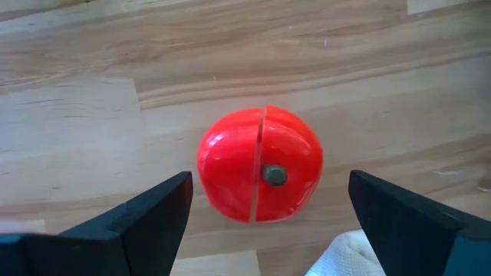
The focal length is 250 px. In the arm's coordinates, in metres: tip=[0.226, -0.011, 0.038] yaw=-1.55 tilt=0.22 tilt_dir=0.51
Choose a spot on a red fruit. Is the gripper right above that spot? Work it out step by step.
Red fruit: pixel (259, 165)
Spot straight below the gripper: (272, 181)
Offset right in the picture ≈ -0.006 m
Offset up in the picture ≈ 0.008 m
Picture right, in the arm's axes = (cos(yaw), sin(yaw)) = (cos(-1.55), sin(-1.55)) = (0.021, -1.000)
Picture up, in the arm's axes = (-sin(yaw), cos(yaw)) = (1.000, 0.021)
Move = offset right * picture right + offset up * picture up = -0.006 * (0.021, -1.000) + 0.008 * (1.000, 0.021) = (0.008, 0.006) m
New position = tip + move = (0.226, -0.011) + (0.008, 0.006) = (0.234, -0.005) m
Distance to move = sqrt(0.008^2 + 0.006^2) = 0.010 m
Lined up (within 0.02 m)? 0.010 < 0.02, so yes
